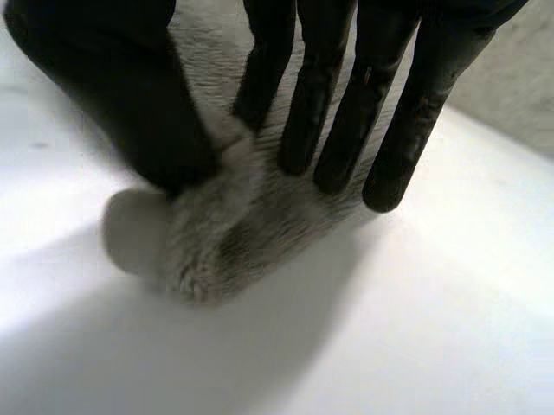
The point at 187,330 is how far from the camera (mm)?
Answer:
~229 millimeters.
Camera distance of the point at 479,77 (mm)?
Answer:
~606 millimeters.
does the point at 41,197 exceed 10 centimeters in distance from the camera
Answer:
Yes.
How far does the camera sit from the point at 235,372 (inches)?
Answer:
~8.7 inches.
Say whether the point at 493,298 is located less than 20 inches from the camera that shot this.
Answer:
Yes.
